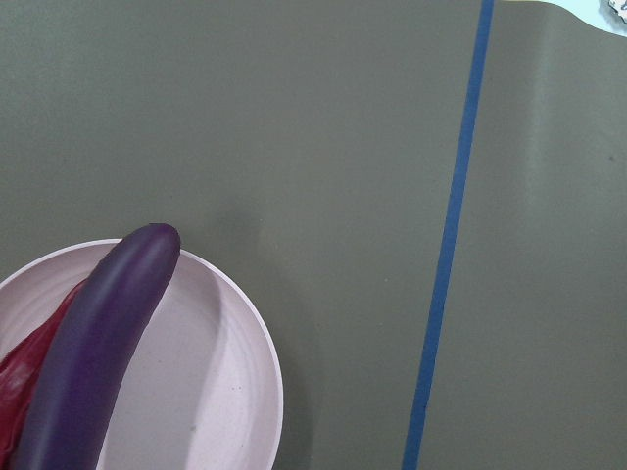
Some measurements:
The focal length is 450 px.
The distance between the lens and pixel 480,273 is 13.0in.
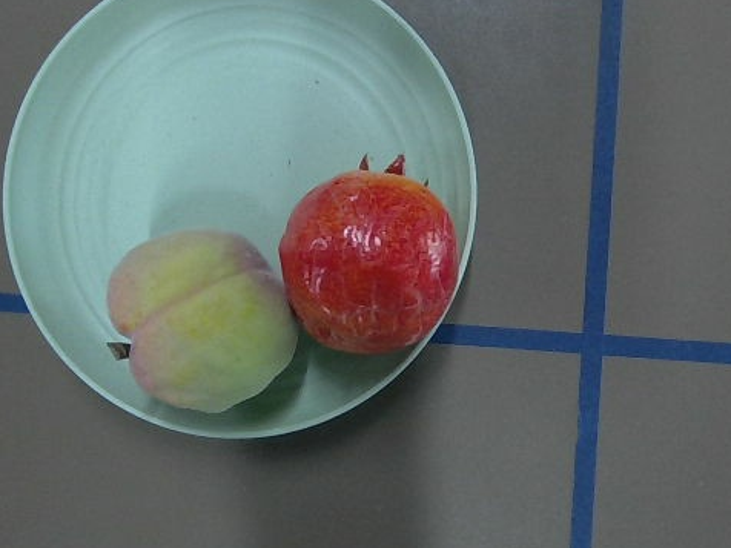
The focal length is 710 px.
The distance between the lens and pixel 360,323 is 11.1in.
